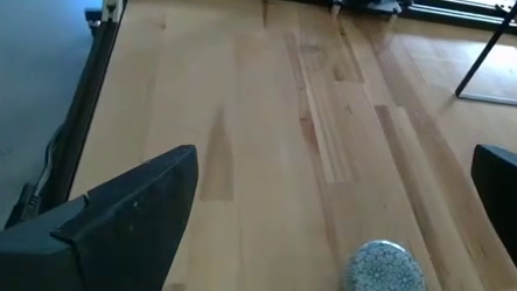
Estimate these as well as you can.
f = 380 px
Input: Is the light blue holder at (386, 272) positioned to the left or right of the gripper in this frame? Answer in JSON.
Output: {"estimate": "right"}
Input: Forward gap along the gripper's axis between gripper tips and the light blue holder at (386, 272), in cm? Answer in JSON.
Output: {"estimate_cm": 13}
Input: Need the vertical delta between the gripper's pointing axis and the light blue holder at (386, 272) in tool coordinates. [cm] Answer in JSON. Positive means down.
Output: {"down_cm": 18}
